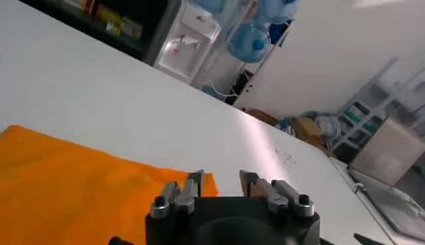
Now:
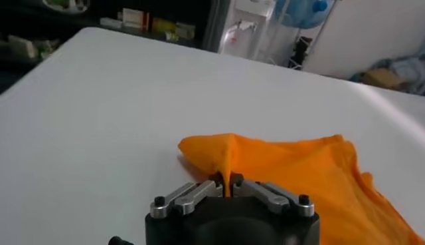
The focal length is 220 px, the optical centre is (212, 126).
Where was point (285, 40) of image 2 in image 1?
[231, 68]
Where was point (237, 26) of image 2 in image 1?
[180, 39]
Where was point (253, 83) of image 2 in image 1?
[113, 77]
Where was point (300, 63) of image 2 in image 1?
[238, 93]
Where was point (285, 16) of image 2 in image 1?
[228, 44]
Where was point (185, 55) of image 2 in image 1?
[49, 27]
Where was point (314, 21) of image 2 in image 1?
[253, 57]
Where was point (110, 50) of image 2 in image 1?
out of view
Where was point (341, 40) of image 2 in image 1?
[280, 83]
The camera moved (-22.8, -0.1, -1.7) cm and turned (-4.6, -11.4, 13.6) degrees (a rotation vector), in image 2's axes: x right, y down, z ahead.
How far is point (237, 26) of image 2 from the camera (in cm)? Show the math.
Match in image 1: (180, 39)
Lens distortion: small
With the camera's turn undone = (180, 39) rotated by (4.6, 11.4, -13.6) degrees = (201, 25)
Shift in x = 201 − 237 = -36 px
Pixels from centre = 201 − 212 = -11 px
Depth = (focal length × move right − pixels from centre × move ahead) / shift = (220 × (-22.8) − (-11) × (-1.7)) / (-36) = (-5016 − 18.7) / (-36) = -5034.7 / (-36) = 139.9 cm
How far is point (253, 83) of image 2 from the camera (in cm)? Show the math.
Match in image 1: (113, 77)
Lens distortion: small
With the camera's turn undone = (113, 77) rotated by (4.6, 11.4, -13.6) degrees = (150, 81)
Shift in x = 150 − 253 = -103 px
Pixels from centre = 150 − 212 = -62 px
Depth = (focal length × move right − pixels from centre × move ahead) / shift = (220 × (-22.8) − (-62) × (-1.7)) / (-103) = (-5016 − 105.4) / (-103) = -5121.4 / (-103) = 49.7 cm
